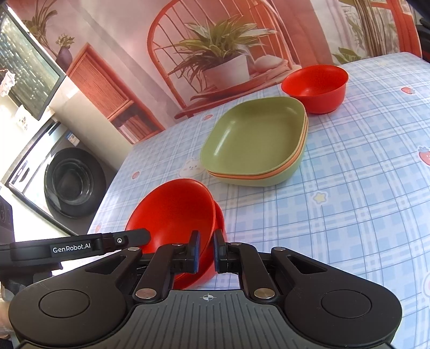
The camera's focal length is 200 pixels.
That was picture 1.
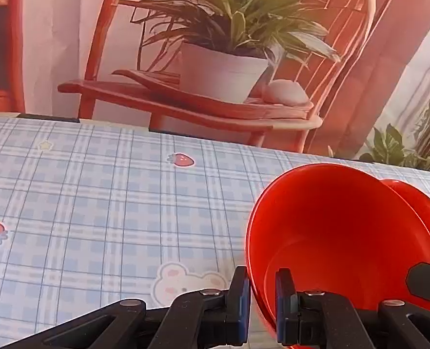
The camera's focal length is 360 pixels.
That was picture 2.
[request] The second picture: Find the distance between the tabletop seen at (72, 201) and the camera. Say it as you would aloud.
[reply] thirty-four centimetres
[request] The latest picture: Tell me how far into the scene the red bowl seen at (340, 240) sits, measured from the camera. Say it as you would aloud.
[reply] twenty centimetres
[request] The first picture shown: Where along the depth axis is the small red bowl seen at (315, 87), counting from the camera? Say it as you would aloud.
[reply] twenty-nine centimetres
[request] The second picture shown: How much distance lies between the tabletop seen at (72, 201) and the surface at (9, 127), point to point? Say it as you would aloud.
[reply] fifteen centimetres
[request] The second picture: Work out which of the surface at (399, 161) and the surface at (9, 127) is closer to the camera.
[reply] the surface at (9, 127)
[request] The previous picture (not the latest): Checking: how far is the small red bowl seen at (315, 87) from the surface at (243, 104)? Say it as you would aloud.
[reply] fourteen centimetres
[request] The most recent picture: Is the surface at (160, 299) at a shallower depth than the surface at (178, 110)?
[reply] yes
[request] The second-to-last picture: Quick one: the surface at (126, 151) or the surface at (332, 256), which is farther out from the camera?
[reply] the surface at (126, 151)
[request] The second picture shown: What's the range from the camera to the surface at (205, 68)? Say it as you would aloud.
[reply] fifty-five centimetres
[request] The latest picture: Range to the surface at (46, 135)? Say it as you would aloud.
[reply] forty centimetres
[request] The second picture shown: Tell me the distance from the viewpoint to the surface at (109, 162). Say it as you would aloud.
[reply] thirty-nine centimetres
